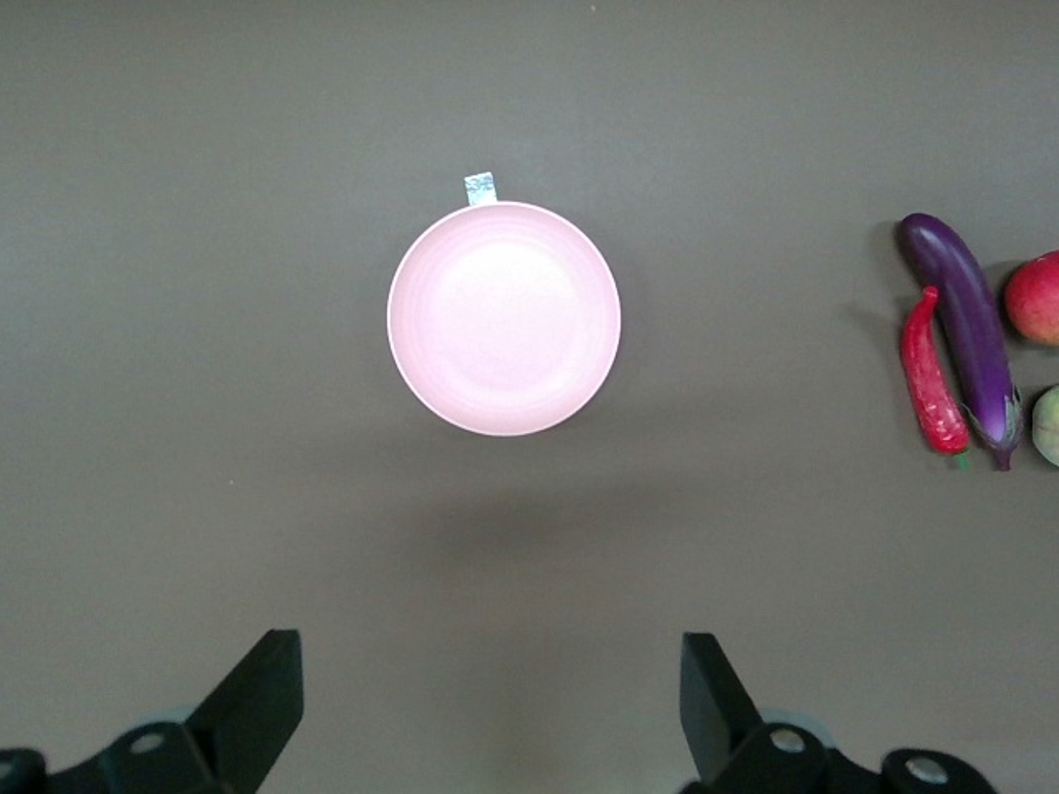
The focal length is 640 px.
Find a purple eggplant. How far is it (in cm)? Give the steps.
Pixel: (947, 265)
Edge pixels: (923, 213), (1017, 443)
Apparent size = √((1017 − 923)² + (443 − 213)²) = 248 px
True size ≈ 22.1 cm
Distance = focal length × true size ÷ apparent size = 640 × 22.1 ÷ 248 = 57.0 cm
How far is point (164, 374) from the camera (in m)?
0.578
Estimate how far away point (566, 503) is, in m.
0.600
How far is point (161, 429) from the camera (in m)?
0.587
